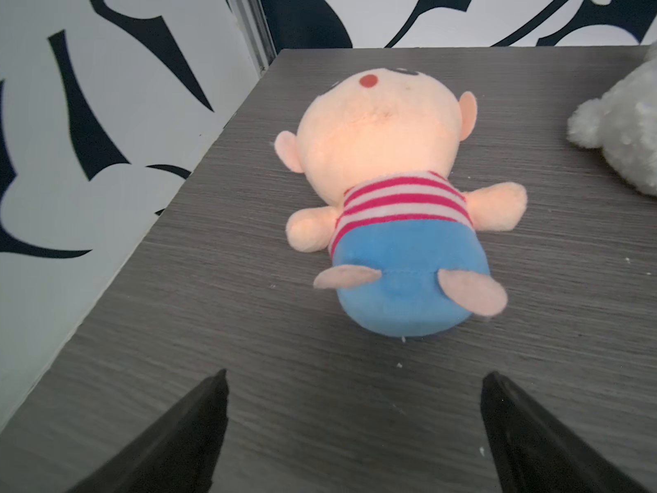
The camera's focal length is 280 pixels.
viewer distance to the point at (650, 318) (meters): 0.15
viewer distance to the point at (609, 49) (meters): 0.32
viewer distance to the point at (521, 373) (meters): 0.15
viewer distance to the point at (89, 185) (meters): 0.28
